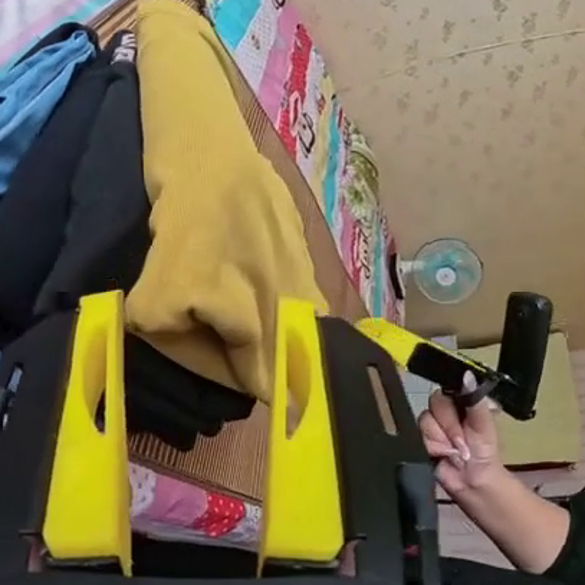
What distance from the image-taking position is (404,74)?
1578 millimetres

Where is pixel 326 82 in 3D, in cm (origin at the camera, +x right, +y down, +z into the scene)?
(17.3, -86.7, 158.2)

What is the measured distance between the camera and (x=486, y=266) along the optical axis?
2446mm

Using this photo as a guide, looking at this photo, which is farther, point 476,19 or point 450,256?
point 450,256

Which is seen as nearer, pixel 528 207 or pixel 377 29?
pixel 377 29

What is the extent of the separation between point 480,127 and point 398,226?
0.737 m

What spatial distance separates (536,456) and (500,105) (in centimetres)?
224.7

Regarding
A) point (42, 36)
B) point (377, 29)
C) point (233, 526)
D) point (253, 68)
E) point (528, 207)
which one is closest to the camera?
point (42, 36)

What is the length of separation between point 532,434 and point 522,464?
23.9 cm

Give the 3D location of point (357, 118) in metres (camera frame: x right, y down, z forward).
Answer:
(0.320, -0.791, 1.784)

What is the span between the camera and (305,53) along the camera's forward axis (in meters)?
1.400

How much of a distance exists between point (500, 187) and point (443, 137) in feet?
1.448

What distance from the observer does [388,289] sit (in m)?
2.103

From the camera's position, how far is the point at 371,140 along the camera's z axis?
6.120ft

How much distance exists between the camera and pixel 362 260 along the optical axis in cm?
171.0

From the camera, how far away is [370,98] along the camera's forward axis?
1697 mm

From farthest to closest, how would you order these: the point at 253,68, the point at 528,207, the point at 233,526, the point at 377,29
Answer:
the point at 528,207 > the point at 377,29 > the point at 253,68 > the point at 233,526

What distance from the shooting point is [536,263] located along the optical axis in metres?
2.351

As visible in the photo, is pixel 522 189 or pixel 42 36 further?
pixel 522 189

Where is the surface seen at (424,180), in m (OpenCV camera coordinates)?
(0.690, -0.565, 2.015)

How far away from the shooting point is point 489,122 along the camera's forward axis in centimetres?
169.4

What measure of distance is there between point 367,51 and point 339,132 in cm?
36.8

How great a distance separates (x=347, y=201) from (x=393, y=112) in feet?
1.660
